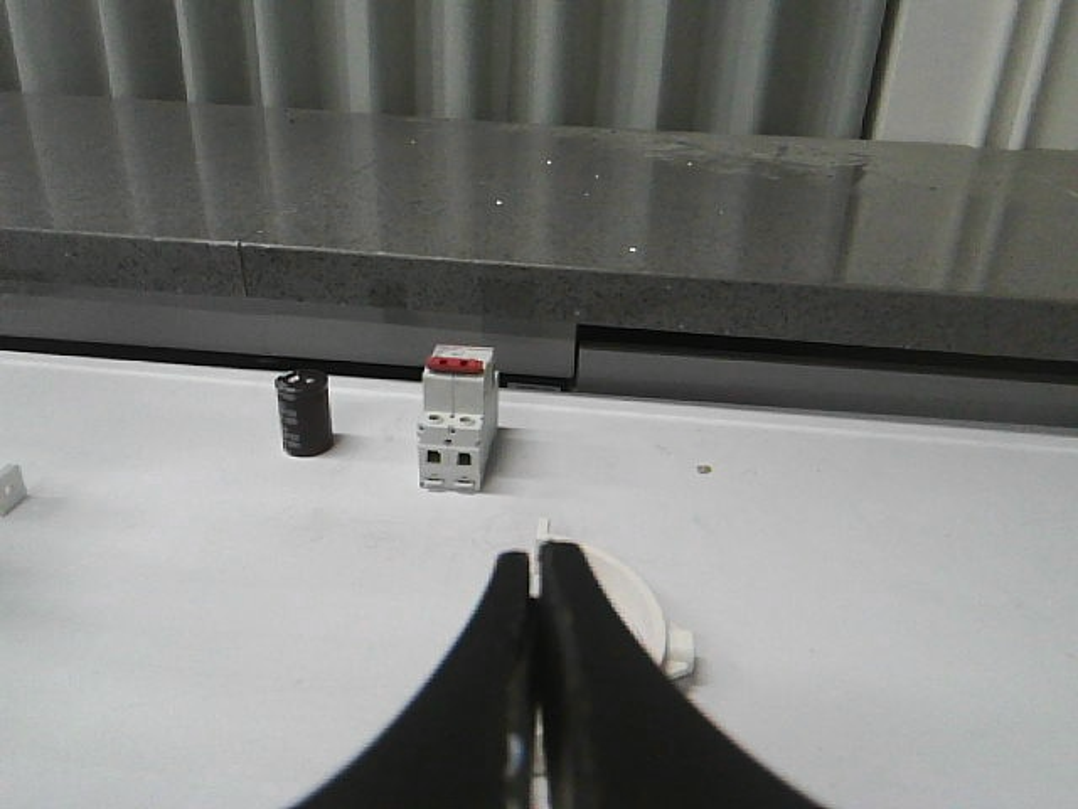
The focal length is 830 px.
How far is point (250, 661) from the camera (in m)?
0.36
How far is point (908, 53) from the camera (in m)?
1.06
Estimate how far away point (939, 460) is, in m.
0.53
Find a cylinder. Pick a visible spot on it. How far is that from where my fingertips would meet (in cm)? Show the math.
Where the fingertips would meet: at (554, 612), depth ≈ 11.7 cm
Cylinder: at (300, 388), depth ≈ 49.2 cm
Ahead = object depth − fingertip depth = 49.2 − 11.7 = 37.5 cm
Right of the fingertips ≈ -14.1 cm
Down from the fingertips ≈ -3.0 cm
Total distance = √(ahead² + right² + down²) = √(37.5² + (-14.1)² + (-3.0)²) = 40.2 cm
